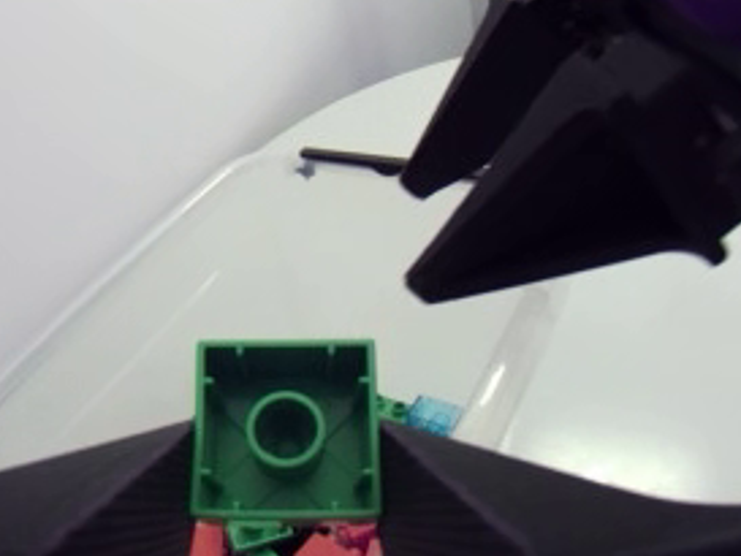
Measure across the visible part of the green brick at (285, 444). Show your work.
Real span ~ 3.2 cm
Edges: (285, 343), (285, 519)
Span in pixels = 519 - 343 = 176 px
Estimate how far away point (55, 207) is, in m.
0.538
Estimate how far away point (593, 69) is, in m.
0.111
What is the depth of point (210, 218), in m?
0.320
